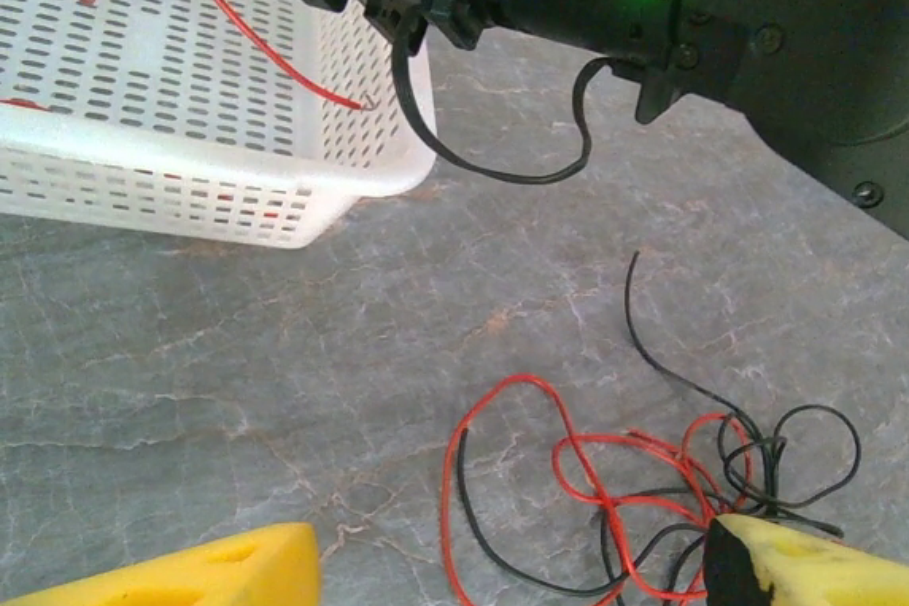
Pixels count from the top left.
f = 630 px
[request] Move the jaws to point at the white basket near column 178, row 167: how far each way, in cm? A rough figure will do.
[reply] left by 12 cm, then up by 2 cm
[request] How far does the hand need to go straight ahead to be even with the white basket, in cm? A rough figure will do.
[reply] ~15 cm
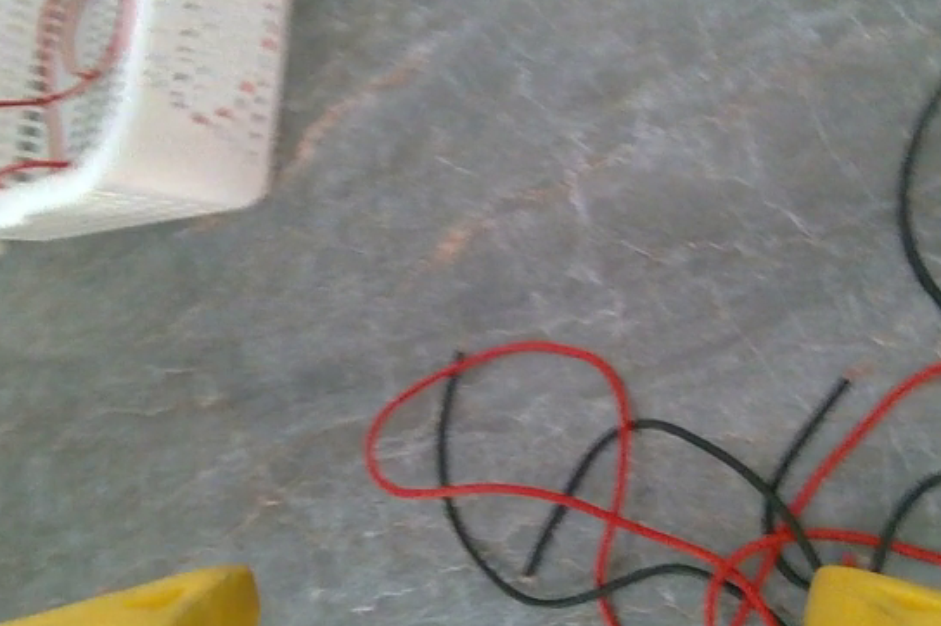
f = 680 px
[request] Move the jaws to point at the white basket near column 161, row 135: how far each way, in cm? A rough figure will do.
[reply] left by 15 cm, then up by 3 cm
[request] How far does the hand need to go straight ahead to be even with the white basket, in cm? A rough figure will do.
[reply] ~21 cm
